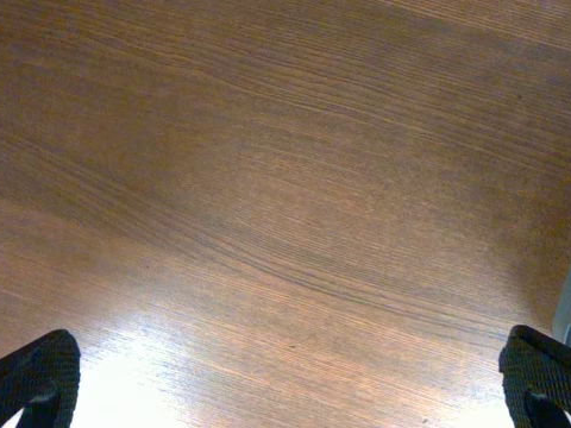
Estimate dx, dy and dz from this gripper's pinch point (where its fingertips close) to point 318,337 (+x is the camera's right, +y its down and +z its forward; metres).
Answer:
(0.027, 0.086, 0.279)

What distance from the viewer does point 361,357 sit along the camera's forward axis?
0.37m

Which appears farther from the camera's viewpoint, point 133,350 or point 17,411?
point 133,350

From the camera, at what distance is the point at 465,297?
0.34 m

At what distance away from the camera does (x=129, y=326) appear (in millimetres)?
413

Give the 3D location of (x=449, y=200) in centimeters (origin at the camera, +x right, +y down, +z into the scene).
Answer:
(14.9, -1.3, 34.2)

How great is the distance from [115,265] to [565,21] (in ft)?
1.57

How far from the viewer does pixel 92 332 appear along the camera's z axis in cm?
42.1

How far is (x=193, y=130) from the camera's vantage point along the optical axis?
385 mm

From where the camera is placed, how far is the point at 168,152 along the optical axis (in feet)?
1.29

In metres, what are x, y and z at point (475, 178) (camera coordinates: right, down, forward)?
(0.171, -0.032, 0.336)

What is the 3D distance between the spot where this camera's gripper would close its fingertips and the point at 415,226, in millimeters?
280

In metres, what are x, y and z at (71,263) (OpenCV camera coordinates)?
(-0.225, 0.052, 0.421)

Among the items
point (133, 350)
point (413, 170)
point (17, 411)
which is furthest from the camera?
point (133, 350)

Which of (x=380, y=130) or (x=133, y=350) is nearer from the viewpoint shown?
(x=380, y=130)

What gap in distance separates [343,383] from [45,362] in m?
0.34

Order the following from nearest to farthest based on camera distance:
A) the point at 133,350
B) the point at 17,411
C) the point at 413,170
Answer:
the point at 17,411
the point at 413,170
the point at 133,350

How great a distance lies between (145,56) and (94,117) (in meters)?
0.08

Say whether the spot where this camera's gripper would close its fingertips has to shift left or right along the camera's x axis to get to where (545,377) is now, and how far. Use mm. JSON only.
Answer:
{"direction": "right", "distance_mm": 44}

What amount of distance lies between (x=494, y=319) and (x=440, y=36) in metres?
0.26

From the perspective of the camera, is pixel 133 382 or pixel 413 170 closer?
pixel 413 170

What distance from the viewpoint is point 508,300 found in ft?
1.11

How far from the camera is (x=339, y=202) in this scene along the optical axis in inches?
14.24

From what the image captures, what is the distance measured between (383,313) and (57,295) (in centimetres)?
34.3

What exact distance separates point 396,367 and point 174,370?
226 millimetres

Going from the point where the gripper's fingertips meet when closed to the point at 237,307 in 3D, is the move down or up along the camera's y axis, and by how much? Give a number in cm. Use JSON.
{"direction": "down", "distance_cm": 5.9}

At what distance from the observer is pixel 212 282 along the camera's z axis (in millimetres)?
391
